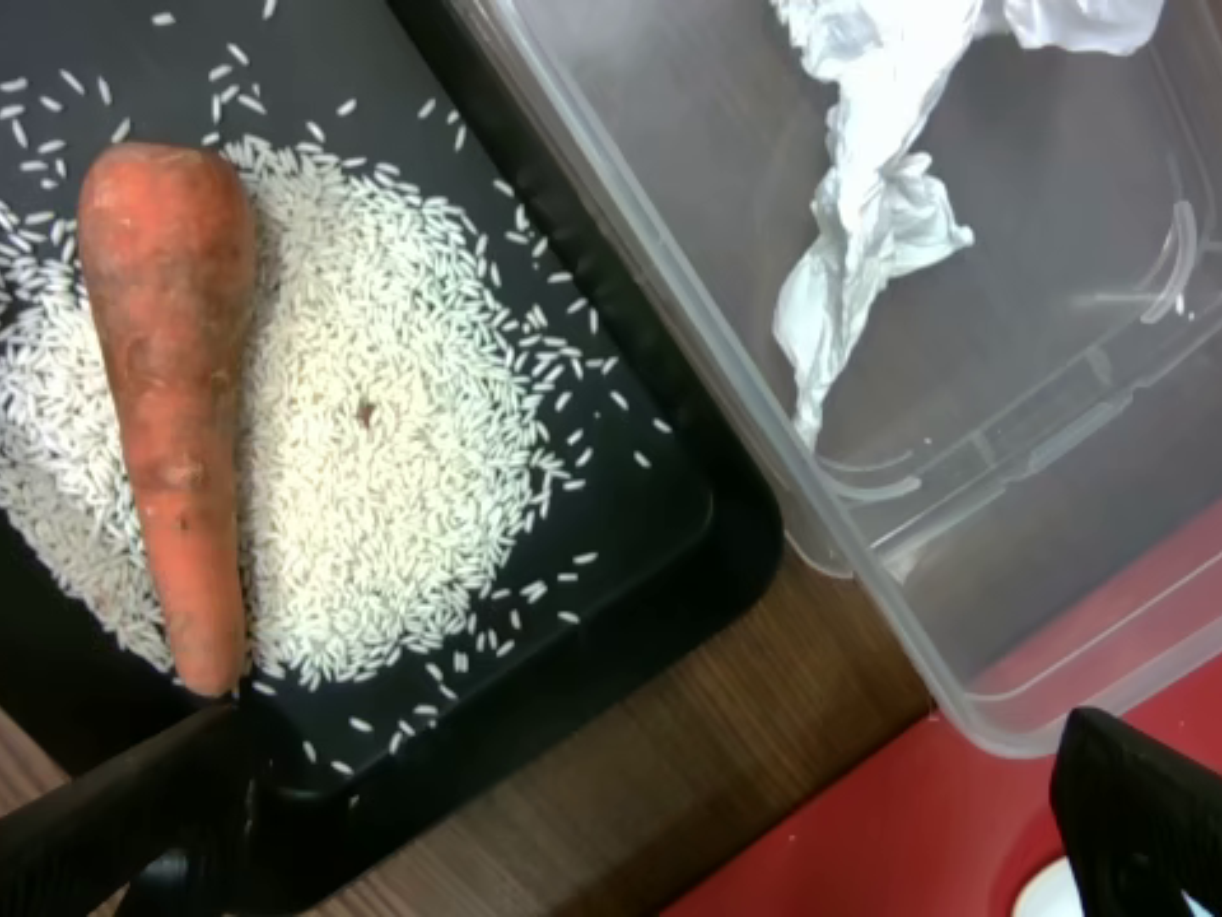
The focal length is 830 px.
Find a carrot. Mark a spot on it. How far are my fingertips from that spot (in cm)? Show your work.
Where the fingertips would meet: pixel (652, 752), depth ≈ 9.5 cm
Carrot: pixel (164, 212), depth ≈ 18.4 cm
Forward = object depth − fingertip depth = 18.4 − 9.5 = 8.9 cm
Right of the fingertips ≈ -11.1 cm
Down from the fingertips ≈ -8.9 cm
Total distance = √(forward² + right² + down²) = √(8.9² + (-11.1)² + (-8.9)²) = 16.8 cm
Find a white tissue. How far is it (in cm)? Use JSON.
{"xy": [882, 47], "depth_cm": 20.3}
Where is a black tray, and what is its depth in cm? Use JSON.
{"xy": [678, 520], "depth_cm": 25.6}
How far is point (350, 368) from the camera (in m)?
0.23
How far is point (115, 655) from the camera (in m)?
0.24
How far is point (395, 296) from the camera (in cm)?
22.9
